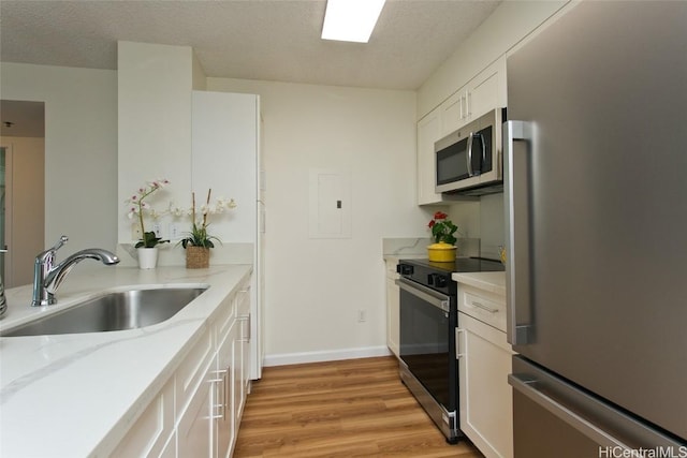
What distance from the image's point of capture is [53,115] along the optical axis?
243 centimetres

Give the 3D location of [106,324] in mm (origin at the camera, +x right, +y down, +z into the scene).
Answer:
(-966, 390, 1293)

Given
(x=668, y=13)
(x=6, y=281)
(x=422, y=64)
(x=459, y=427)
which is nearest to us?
(x=668, y=13)

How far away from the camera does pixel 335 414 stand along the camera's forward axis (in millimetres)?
1944

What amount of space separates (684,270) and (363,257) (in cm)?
233

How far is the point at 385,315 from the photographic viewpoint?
2871 millimetres

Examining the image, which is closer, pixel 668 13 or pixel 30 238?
pixel 668 13

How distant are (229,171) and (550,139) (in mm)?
1948

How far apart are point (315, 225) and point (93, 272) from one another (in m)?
1.55

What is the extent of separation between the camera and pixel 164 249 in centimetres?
219

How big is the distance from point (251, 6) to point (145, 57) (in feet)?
2.94

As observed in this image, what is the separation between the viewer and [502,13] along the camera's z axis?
1761mm

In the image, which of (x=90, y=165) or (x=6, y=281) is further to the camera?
(x=6, y=281)

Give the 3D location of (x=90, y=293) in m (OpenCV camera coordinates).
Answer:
(-1.00, 0.25, 1.25)

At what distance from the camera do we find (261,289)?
2.43 metres

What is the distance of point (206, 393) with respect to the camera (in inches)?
39.5

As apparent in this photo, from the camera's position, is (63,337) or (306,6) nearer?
(63,337)

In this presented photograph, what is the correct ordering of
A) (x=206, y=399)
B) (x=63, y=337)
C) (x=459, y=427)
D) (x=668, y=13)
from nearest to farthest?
(x=668, y=13) → (x=63, y=337) → (x=206, y=399) → (x=459, y=427)

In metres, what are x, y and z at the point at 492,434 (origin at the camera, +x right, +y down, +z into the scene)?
(0.64, 0.89, 1.37)

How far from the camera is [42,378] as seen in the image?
0.53m

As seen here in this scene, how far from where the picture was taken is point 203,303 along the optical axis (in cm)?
107

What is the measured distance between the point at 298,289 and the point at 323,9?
2031mm

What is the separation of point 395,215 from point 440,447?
179cm
